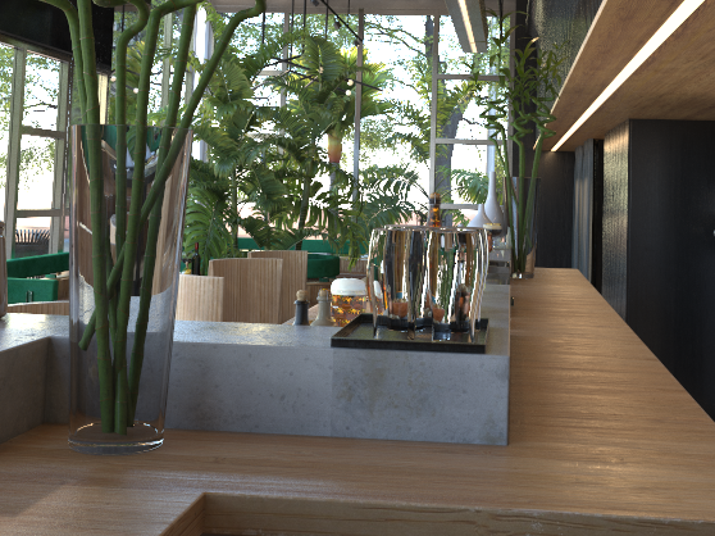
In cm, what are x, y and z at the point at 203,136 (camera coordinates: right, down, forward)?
(-145, -123, 1069)

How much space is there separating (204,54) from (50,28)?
475cm

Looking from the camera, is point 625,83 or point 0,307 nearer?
point 0,307

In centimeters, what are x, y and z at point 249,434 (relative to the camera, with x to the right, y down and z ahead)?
(-19, 28, 205)

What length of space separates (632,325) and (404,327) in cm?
602

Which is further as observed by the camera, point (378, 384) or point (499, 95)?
point (499, 95)

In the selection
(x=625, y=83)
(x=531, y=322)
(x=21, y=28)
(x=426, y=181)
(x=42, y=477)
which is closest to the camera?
(x=42, y=477)

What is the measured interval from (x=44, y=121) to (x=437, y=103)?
18.6ft

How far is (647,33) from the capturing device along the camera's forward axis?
3.70 m

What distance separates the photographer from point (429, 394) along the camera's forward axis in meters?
2.02

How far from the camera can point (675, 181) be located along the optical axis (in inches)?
304

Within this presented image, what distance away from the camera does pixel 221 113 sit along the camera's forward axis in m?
10.2

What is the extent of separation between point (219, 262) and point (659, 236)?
3448mm

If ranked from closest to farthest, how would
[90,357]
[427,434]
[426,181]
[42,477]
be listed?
[42,477], [90,357], [427,434], [426,181]

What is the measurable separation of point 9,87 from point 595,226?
18.1 feet

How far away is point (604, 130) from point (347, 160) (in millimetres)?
5655

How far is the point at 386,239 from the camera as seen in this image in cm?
207

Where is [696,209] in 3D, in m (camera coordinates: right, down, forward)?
(2.32, -0.39, 7.72)

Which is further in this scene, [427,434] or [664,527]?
[427,434]

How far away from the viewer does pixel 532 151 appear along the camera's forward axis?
546 inches

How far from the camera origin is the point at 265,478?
1.75m

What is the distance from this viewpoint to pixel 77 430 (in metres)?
1.88

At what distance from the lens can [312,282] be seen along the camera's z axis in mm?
10397
